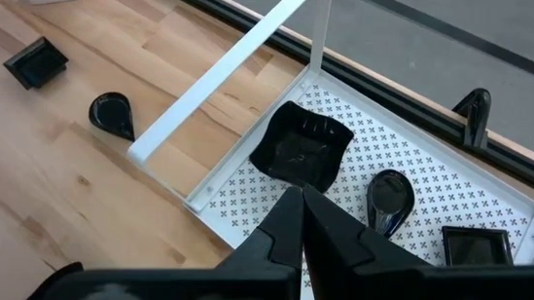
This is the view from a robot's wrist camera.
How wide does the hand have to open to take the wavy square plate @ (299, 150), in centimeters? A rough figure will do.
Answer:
Close to 9 cm.
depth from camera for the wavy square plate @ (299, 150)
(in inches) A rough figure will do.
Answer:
I'd say 14 in.
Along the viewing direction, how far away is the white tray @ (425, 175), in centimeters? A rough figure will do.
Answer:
Its depth is about 36 cm.
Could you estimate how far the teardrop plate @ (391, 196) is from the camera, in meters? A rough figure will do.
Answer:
0.34 m from the camera.
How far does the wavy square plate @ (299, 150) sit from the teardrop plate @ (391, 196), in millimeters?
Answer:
Roughly 112 mm.
